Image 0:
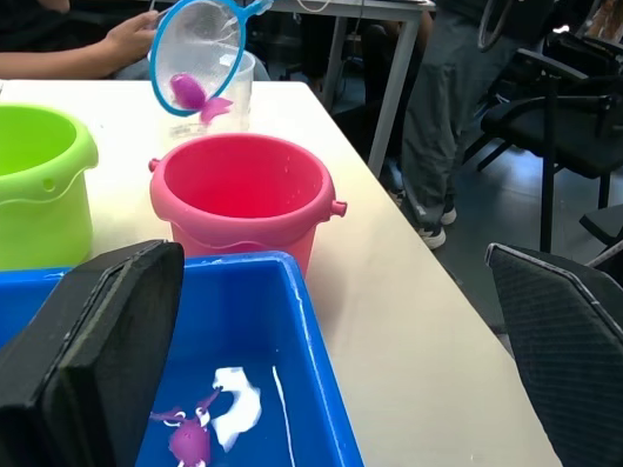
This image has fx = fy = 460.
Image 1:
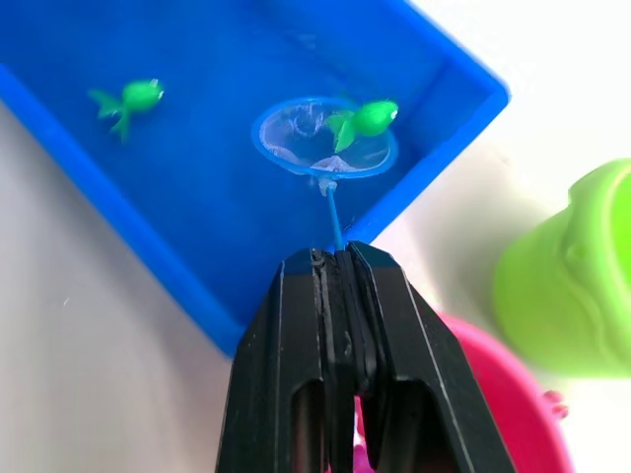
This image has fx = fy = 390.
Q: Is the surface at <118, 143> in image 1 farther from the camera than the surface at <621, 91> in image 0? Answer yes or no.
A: no
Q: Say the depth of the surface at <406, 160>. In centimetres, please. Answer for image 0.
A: 136.6 centimeters
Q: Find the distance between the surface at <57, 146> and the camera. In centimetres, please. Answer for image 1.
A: 14.2 centimeters
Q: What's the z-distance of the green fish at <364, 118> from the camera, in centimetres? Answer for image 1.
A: 19.0 centimeters
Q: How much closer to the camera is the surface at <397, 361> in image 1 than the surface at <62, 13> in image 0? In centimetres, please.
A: 87.6 centimeters
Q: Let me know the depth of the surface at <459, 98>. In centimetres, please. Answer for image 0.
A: 119.8 centimeters
